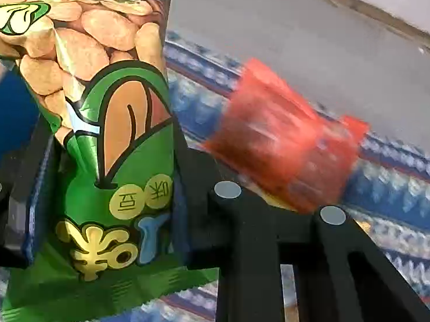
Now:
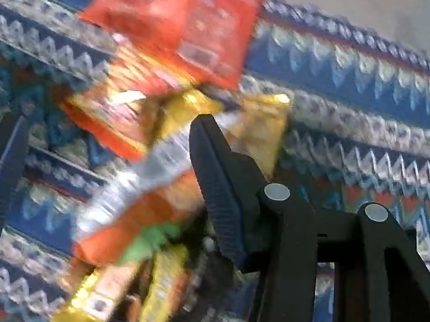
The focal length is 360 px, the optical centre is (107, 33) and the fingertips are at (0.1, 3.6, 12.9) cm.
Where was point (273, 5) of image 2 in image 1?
[368, 143]
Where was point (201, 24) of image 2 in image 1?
[313, 165]
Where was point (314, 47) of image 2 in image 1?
[394, 179]
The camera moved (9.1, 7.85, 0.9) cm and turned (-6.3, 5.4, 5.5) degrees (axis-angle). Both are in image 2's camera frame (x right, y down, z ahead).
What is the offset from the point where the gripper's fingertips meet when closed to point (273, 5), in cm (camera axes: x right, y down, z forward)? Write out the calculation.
Match in image 1: (368, 143)
Lens distortion: too large to triangulate
Depth ~ 29.9 cm
Right of the camera ~ 14.9 cm
Down from the camera ~ -2.5 cm
From the fingertips = (right, down, depth) - fingertips = (14.9, -2.5, 29.9) - (0.1, 3.6, 12.9) = (14.8, -6.1, 17.0) cm
Would closing now pinch that exact spot? no
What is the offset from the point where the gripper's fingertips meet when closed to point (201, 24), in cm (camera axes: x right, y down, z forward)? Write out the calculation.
Match in image 1: (313, 165)
Lens distortion: too large to triangulate
Depth ~ 28.5 cm
Right of the camera ~ 7.6 cm
Down from the camera ~ -0.8 cm
From the fingertips = (right, down, depth) - fingertips = (7.6, -0.8, 28.5) - (0.1, 3.6, 12.9) = (7.5, -4.4, 15.6) cm
Would closing now pinch that exact spot? no
